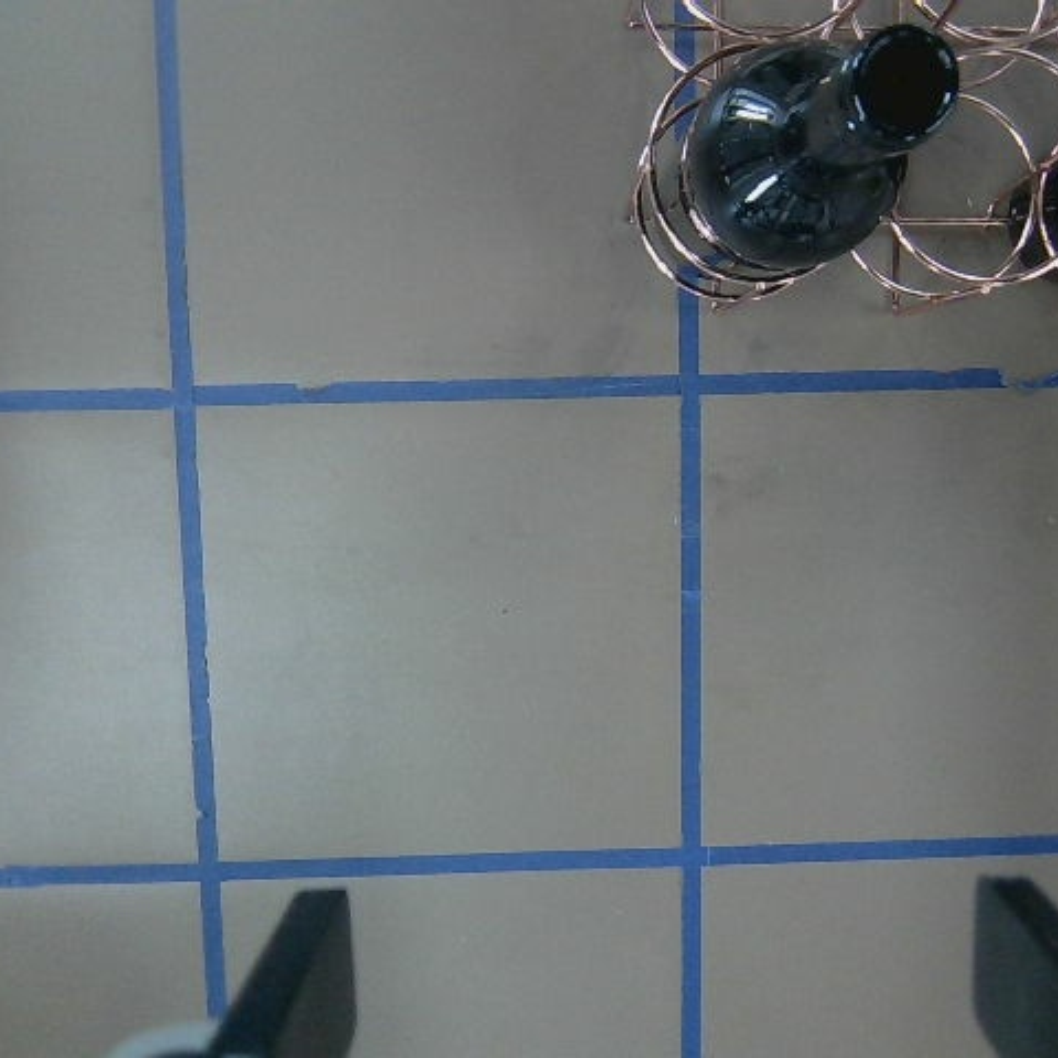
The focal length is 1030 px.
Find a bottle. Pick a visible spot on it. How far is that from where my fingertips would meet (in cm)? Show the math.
Where the fingertips would meet: pixel (655, 898), depth ≈ 16.0 cm
Bottle: pixel (803, 133), depth ≈ 29.5 cm
Ahead = object depth - fingertip depth = 29.5 - 16.0 = 13.5 cm
Right of the fingertips ≈ 5.2 cm
Down from the fingertips ≈ -17.1 cm
Distance = √(ahead² + right² + down²) = √(13.5² + 5.2² + (-17.1)²) = 22.4 cm
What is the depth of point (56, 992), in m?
0.524
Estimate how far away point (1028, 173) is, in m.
0.490
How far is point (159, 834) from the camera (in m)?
0.517
